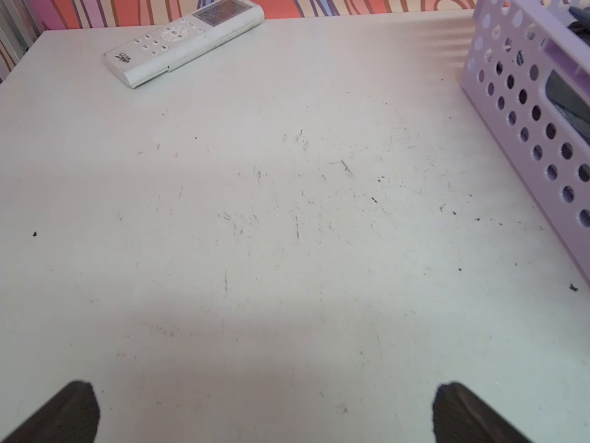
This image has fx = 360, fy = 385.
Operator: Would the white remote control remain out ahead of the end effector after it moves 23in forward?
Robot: no
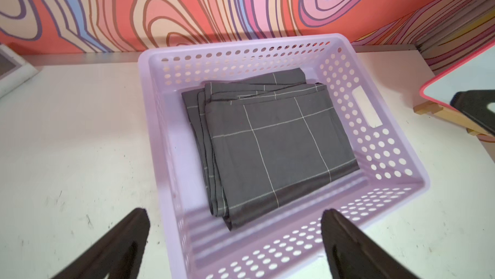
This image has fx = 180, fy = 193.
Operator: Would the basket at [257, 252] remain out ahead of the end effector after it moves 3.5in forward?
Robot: no
